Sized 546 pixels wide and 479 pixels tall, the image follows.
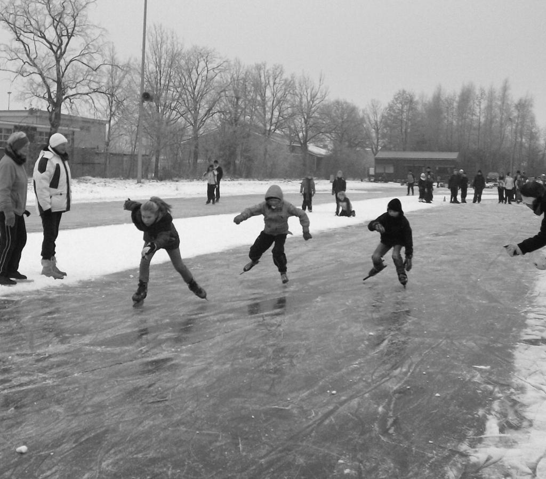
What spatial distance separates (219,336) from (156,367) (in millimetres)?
974

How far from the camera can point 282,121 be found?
70.2 meters

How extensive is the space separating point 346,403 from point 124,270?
5.40 metres

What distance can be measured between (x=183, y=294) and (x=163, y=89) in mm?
48712

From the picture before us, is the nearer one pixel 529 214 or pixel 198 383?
pixel 198 383

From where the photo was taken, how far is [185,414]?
12.5ft

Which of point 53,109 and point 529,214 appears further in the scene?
point 53,109

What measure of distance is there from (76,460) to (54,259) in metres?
5.13

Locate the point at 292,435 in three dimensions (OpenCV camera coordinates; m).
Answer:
(0.11, 1.07, 3.53)

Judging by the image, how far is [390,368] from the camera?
15.7 ft

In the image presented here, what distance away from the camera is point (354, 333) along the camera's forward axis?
19.0 feet

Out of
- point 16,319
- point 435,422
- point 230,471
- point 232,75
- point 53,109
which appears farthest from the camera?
point 232,75

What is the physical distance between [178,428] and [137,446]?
29 centimetres

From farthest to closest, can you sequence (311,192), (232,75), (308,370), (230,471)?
(232,75) > (311,192) > (308,370) > (230,471)

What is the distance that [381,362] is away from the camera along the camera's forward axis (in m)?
4.95

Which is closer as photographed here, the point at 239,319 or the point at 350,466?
the point at 350,466

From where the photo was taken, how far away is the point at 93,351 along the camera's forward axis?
505 centimetres

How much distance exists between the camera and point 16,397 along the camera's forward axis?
405 cm

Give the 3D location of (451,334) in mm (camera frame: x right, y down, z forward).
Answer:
(1607, 857, 5781)

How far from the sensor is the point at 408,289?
792 centimetres

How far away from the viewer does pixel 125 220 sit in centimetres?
1559

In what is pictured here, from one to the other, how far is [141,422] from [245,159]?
5494 centimetres

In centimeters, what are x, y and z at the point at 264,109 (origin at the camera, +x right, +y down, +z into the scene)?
(-89, -1399, 6919)
